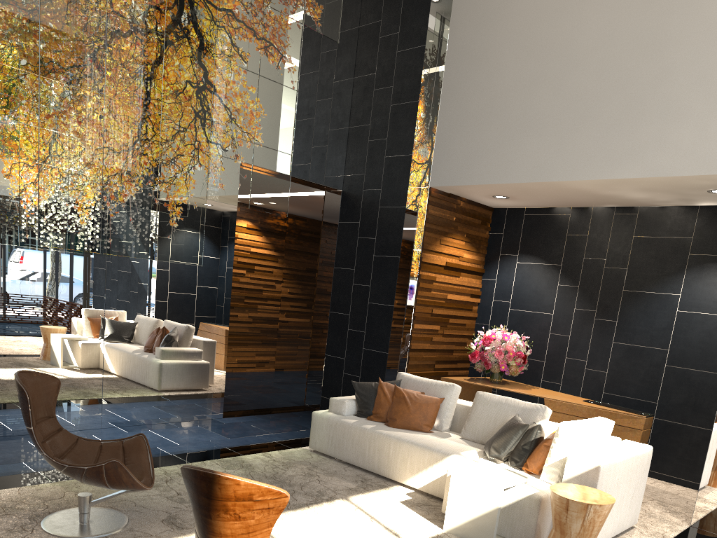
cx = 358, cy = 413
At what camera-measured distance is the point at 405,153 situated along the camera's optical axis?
6.80 metres

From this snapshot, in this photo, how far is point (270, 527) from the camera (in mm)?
2189

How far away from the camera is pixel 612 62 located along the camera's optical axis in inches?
205

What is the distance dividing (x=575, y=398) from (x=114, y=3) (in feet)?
17.6

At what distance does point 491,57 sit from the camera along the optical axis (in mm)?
5989

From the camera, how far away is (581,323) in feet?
22.5

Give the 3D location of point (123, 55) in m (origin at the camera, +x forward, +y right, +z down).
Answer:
(4.49, -1.75, -2.66)

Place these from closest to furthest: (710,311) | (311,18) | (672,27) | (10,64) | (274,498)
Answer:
(274,498)
(10,64)
(672,27)
(311,18)
(710,311)

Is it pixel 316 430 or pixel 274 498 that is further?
pixel 316 430

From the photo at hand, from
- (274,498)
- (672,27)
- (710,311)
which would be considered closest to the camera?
(274,498)

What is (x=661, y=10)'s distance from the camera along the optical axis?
4.92m

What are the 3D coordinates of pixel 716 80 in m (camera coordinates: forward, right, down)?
(4.69, 2.78, -2.59)

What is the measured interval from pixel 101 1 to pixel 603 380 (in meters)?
5.77

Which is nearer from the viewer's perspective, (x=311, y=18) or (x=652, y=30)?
(x=652, y=30)

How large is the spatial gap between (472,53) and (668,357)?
12.1 feet

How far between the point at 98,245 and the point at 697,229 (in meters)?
5.56

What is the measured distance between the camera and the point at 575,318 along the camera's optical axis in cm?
690

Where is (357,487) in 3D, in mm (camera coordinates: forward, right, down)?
(5002, -9, 611)

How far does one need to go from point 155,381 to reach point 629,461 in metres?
4.53

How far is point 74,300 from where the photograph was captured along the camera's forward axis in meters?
5.50

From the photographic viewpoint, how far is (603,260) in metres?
6.64

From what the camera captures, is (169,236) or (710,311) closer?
(169,236)

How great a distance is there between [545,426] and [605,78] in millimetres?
3096
